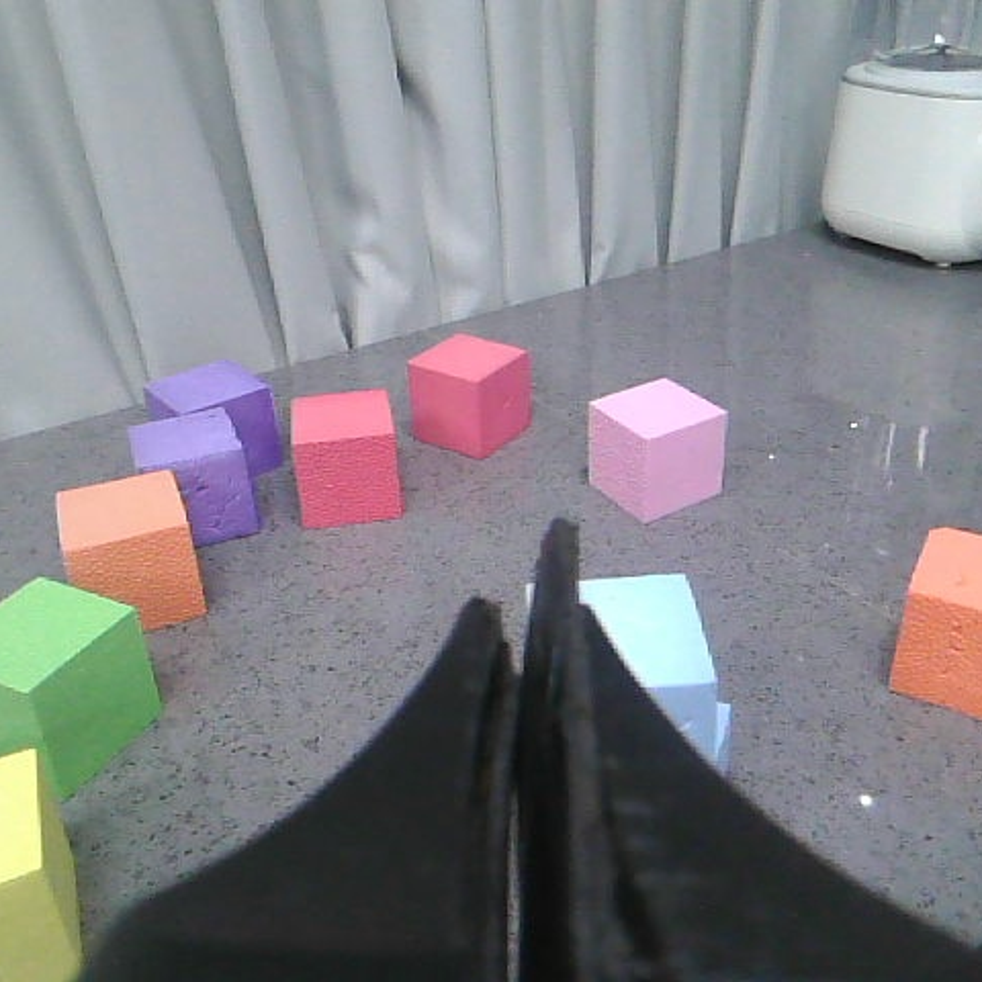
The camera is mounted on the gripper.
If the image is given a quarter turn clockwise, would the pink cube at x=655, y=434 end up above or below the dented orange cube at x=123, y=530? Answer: below
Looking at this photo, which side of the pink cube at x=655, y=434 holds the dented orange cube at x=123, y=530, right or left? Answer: left
